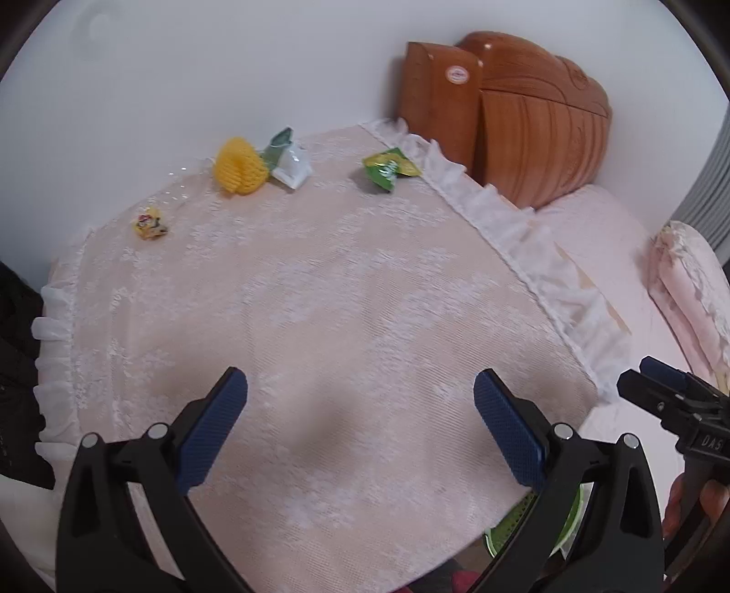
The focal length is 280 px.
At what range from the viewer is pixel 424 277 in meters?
0.28

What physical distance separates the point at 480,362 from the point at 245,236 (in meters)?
0.29

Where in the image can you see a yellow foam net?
(239, 167)

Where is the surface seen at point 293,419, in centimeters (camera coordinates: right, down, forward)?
(-5.2, 9.6, 20.2)

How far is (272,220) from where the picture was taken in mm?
323

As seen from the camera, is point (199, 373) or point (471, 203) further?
point (471, 203)

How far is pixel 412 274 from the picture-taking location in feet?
0.93

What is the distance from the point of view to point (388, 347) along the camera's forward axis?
239 mm

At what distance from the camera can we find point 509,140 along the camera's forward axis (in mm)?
498

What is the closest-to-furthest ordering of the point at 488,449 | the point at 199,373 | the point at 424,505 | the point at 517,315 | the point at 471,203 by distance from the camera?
the point at 424,505 < the point at 488,449 < the point at 199,373 < the point at 517,315 < the point at 471,203

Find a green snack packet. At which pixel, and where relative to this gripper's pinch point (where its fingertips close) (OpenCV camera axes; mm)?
[388,168], offset (40, -210, 222)

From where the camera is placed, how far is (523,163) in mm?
567

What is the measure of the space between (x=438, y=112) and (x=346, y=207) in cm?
27.4

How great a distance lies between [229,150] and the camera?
0.30m

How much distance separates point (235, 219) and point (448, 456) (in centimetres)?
34.8

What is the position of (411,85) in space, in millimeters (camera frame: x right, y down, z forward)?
(94, -383, 396)

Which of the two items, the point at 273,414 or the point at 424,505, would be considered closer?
the point at 424,505

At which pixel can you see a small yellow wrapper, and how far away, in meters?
(151, 223), 0.282 meters

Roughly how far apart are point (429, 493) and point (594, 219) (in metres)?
1.34

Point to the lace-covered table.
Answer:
(319,296)

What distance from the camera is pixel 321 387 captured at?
0.716 feet
